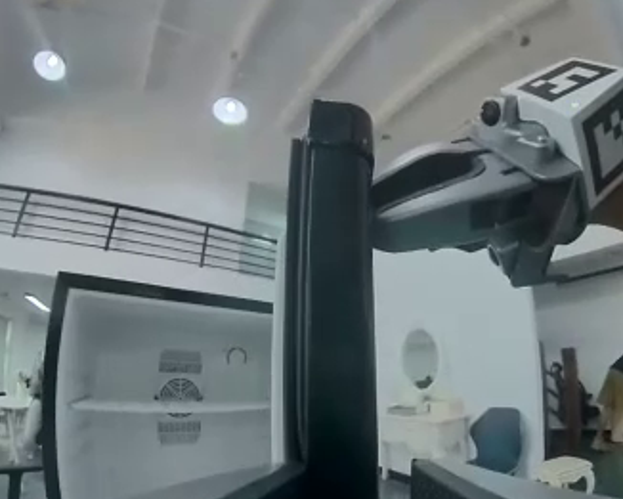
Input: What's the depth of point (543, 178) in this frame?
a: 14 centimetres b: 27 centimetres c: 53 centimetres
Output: a: 14 centimetres
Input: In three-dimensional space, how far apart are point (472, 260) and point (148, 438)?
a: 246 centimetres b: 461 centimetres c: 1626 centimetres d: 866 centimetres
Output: a: 246 centimetres
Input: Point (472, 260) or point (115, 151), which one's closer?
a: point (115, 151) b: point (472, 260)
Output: b: point (472, 260)
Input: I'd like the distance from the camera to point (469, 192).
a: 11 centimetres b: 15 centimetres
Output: b: 15 centimetres
